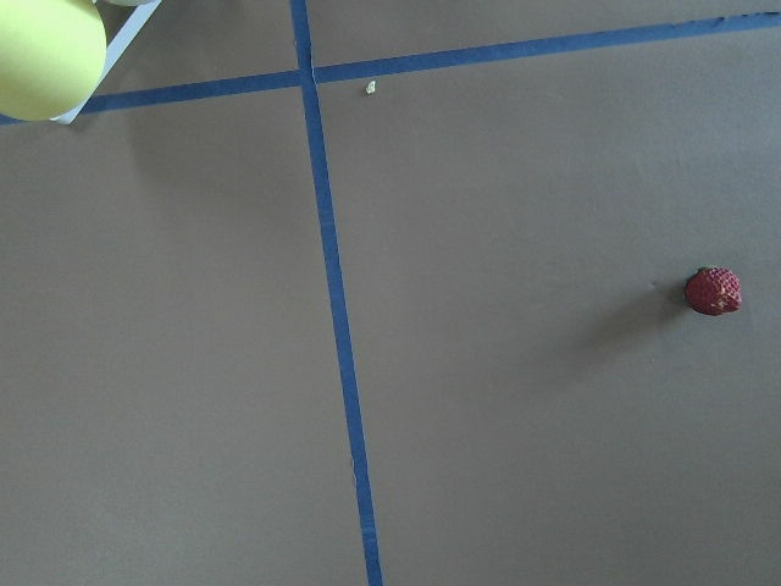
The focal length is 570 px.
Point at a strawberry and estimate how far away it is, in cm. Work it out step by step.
Position in the image: (714, 287)
Edges: (713, 267), (713, 315)
Size in pixels = 315 - 267 = 48 px
Physical size ~ 2.9 cm
Depth = focal length * physical size / size in pixels = 570 * 2.9 / 48 = 34.4 cm
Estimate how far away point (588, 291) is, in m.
0.37
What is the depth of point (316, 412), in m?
0.38
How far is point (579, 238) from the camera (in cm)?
36.7
